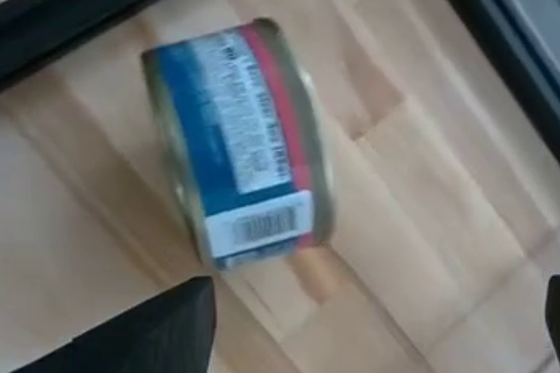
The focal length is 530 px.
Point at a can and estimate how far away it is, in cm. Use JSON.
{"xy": [242, 140], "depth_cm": 15.5}
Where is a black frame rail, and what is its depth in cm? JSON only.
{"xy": [53, 25], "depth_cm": 19.5}
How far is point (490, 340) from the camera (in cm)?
26.7
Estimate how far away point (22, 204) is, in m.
0.199
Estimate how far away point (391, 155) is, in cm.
25.7
